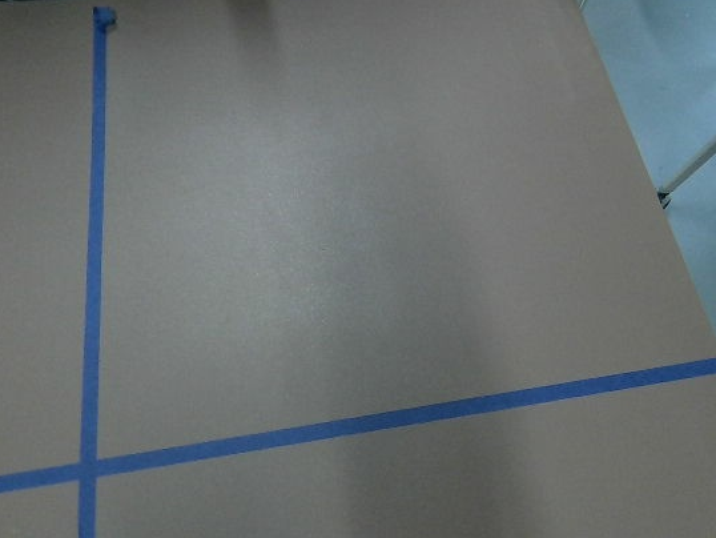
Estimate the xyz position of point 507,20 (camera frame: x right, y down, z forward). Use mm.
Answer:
(124, -206, 511)

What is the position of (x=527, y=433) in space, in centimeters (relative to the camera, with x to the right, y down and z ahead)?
(10.3, 10.0, 36.9)

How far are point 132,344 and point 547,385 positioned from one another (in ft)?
0.876

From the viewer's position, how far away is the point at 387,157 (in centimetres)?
45.8

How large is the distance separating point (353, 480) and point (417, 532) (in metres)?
0.047

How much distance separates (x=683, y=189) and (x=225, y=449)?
1453 millimetres

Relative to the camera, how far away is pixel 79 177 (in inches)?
18.05

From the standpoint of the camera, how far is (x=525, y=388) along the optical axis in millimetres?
381

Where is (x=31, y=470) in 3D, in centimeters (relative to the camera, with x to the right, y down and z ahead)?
(-19.5, 12.1, 37.1)

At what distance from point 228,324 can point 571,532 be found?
9.61 inches

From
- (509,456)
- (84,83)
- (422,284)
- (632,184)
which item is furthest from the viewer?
(84,83)

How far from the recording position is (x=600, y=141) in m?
0.458

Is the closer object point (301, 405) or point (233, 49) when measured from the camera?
point (301, 405)

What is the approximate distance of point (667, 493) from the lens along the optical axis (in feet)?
1.152

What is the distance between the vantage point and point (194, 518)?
0.356m

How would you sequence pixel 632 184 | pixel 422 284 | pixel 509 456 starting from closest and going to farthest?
pixel 509 456, pixel 422 284, pixel 632 184

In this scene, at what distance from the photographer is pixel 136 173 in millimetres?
459

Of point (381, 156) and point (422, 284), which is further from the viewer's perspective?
point (381, 156)

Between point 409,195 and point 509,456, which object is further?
point 409,195

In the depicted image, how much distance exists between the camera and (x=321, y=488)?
0.361 metres

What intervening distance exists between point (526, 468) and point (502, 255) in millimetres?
141

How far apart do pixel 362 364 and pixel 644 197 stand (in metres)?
0.235

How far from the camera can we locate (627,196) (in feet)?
1.433
